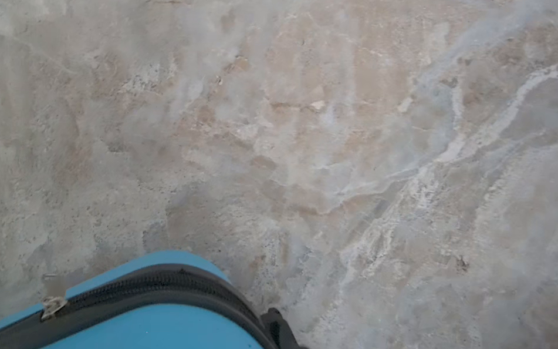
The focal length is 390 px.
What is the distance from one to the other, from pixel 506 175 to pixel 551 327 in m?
0.09

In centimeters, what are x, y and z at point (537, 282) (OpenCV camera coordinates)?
(14.8, 5.9, 31.1)

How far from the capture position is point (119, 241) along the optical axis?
0.26 m

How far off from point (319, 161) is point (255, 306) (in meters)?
0.10

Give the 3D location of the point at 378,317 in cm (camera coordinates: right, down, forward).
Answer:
(5.7, 8.4, 29.3)

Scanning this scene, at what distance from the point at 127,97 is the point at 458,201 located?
0.723 ft

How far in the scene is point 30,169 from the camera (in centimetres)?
23.7

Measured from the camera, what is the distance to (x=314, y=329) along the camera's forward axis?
285 mm

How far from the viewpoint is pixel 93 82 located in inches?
9.55

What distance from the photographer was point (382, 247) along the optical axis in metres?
0.29

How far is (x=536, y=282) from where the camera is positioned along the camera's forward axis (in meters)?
0.31

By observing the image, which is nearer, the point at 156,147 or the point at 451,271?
the point at 156,147

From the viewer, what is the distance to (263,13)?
0.26 m

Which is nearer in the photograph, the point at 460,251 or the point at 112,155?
the point at 112,155

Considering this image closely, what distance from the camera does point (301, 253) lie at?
11.02 inches

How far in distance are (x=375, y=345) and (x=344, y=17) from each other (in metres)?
0.20

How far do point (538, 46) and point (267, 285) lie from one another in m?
0.22

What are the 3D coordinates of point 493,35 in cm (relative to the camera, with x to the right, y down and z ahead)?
(12.5, -8.2, 29.4)

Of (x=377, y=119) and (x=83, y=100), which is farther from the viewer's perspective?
(x=377, y=119)

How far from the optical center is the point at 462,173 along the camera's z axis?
0.972 feet

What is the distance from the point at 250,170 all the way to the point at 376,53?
0.350ft
